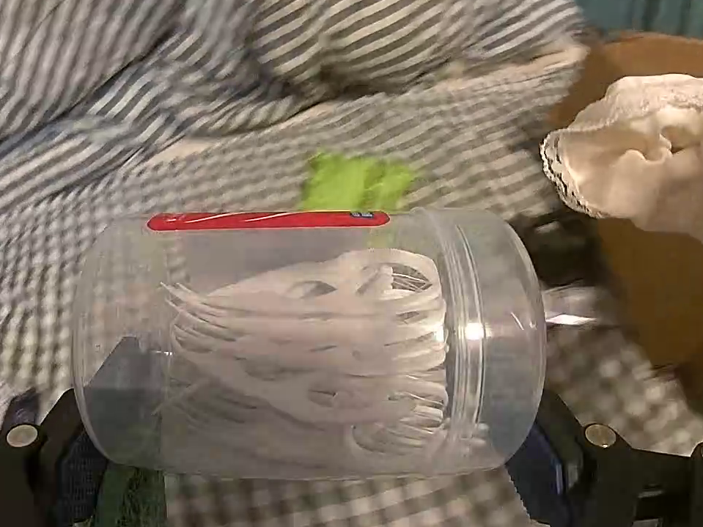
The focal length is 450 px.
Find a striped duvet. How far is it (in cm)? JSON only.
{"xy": [196, 14], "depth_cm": 42.3}
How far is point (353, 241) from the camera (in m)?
0.083
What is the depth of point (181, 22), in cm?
43.1
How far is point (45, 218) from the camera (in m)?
0.433
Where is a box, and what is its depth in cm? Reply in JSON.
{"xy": [694, 307], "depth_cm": 18.5}
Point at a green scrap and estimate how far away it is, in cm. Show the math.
Pixel: (357, 182)
Edges: (304, 181), (412, 183)
Span in pixels = sqrt((412 - 304)^2 + (183 - 181)^2) = 108 px
Actual span ≈ 9.5 cm
Distance from the camera = focal length * actual span / span in pixels = 450 * 9.5 / 108 = 39.6 cm
